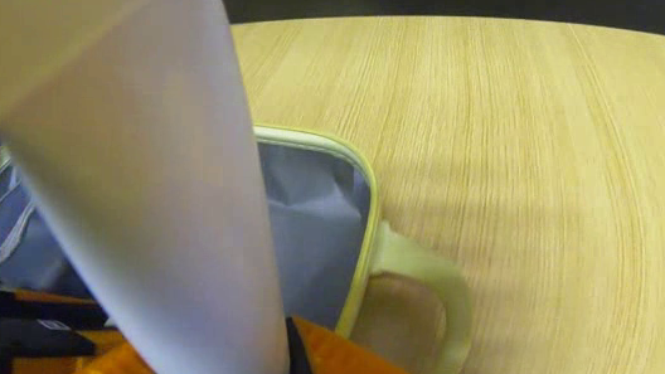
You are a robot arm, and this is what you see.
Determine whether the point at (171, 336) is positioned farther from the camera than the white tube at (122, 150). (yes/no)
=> Yes
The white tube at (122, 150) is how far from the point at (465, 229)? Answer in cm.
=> ~26.9 cm
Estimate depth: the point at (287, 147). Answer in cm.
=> ~28.0 cm
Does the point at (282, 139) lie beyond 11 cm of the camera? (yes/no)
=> Yes
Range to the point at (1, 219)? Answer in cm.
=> ~31.8 cm
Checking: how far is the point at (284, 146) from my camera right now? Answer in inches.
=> ~11.0 in
